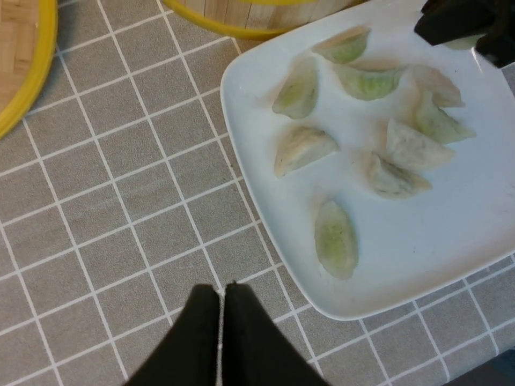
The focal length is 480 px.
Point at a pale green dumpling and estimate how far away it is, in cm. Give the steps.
Location: (335, 234)
Opposite edges: (331, 201), (340, 279)
Size in pixels = √((340 − 331)² + (279 − 201)²) = 79 px
Actual size ≈ 6.2 cm
Depth = focal length × actual size / size in pixels = 480 × 6.2 / 79 = 37.7 cm
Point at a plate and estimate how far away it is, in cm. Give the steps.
Location: (433, 236)
Opposite edges: (257, 210), (510, 92)
Size in pixels = √((510 − 257)² + (210 − 92)²) = 279 px
Actual size ≈ 23.8 cm
Depth = focal length × actual size / size in pixels = 480 × 23.8 / 279 = 40.9 cm
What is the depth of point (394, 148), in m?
0.390
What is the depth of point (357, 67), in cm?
41.3
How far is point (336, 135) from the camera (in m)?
0.407
